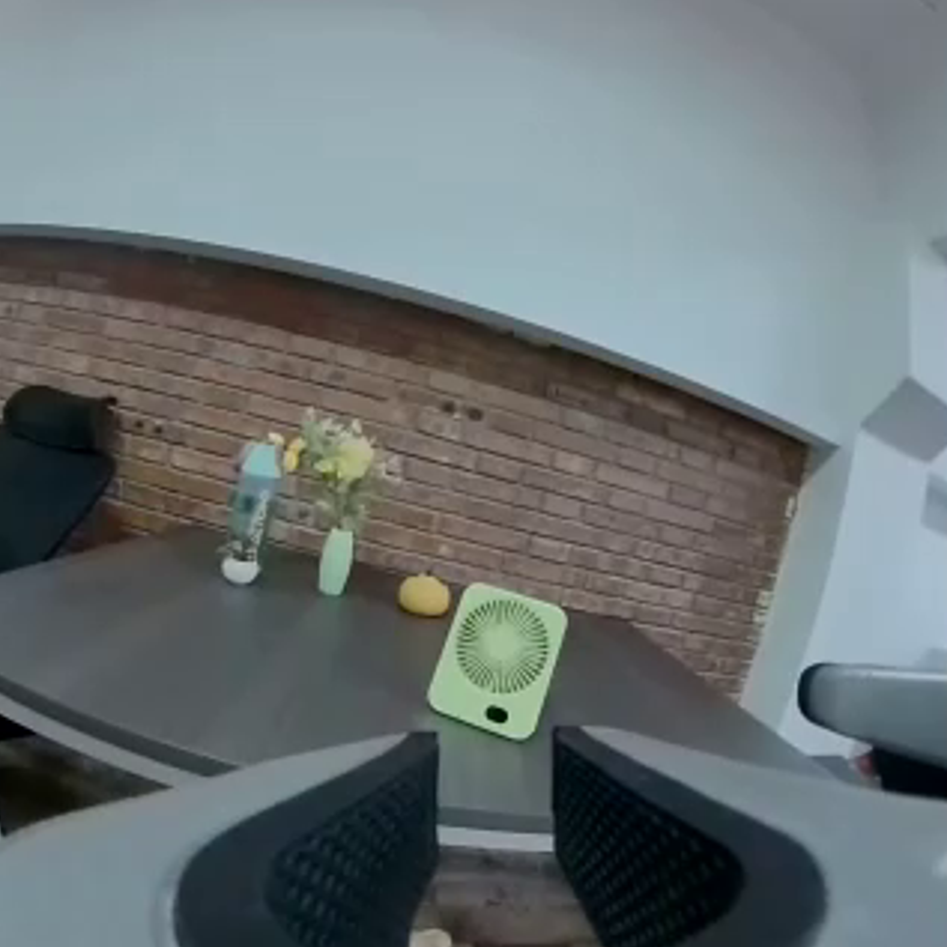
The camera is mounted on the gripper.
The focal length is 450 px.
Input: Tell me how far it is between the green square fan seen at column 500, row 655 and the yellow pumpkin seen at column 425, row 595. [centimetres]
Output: ~36.6 centimeters.
